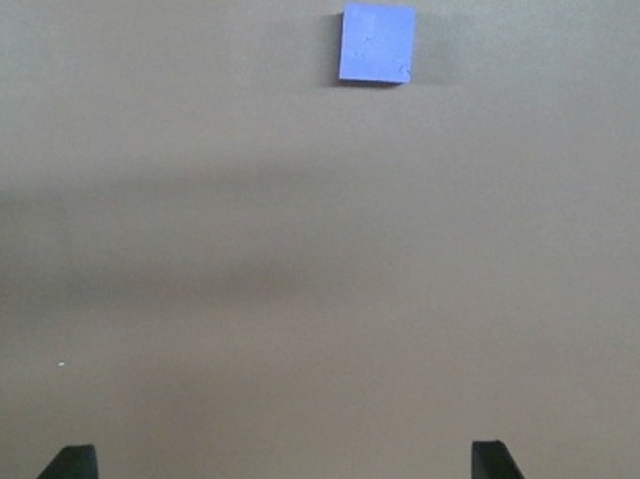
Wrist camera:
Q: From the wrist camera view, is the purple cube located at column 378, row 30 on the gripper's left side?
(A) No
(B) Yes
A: A
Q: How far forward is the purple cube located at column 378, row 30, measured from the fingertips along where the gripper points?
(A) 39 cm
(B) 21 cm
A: A
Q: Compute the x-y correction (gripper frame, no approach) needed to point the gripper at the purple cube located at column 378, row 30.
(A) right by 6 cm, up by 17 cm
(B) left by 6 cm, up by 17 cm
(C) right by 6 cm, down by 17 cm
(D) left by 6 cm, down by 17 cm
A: A
